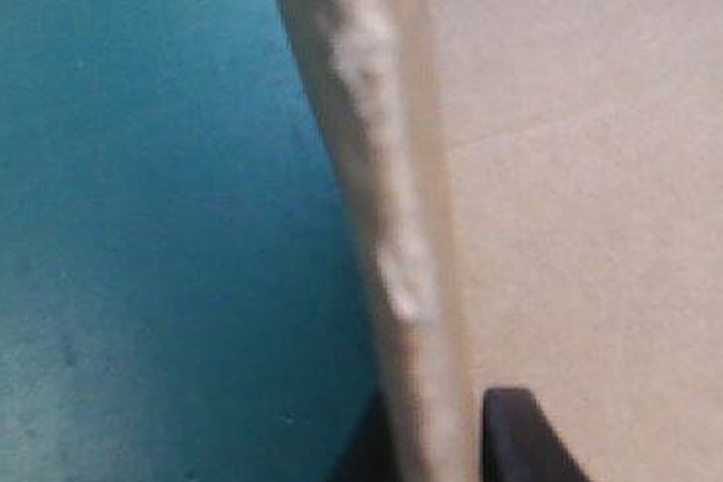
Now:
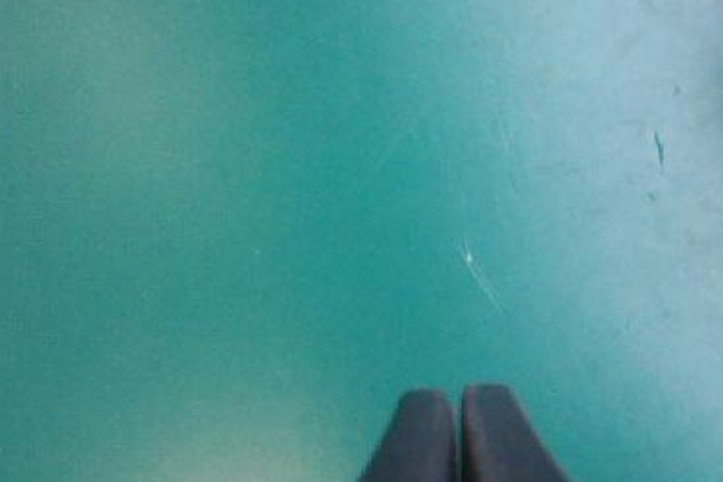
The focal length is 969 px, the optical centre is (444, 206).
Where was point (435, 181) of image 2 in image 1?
out of view
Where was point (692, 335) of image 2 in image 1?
out of view
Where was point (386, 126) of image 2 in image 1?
out of view
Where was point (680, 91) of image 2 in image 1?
out of view
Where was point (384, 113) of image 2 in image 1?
out of view
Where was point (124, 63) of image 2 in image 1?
out of view
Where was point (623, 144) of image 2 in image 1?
out of view
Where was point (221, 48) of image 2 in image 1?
out of view
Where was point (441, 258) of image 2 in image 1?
out of view
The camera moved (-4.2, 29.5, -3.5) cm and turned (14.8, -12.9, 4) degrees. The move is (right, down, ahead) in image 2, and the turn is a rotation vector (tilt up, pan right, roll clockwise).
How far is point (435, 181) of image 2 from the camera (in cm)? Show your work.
Same point in image 1: out of view, so can't triangulate
Estimated depth ≈ 26.2 cm
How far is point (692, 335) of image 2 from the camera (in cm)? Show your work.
Same point in image 1: out of view, so can't triangulate
Estimated depth ≈ 24.0 cm
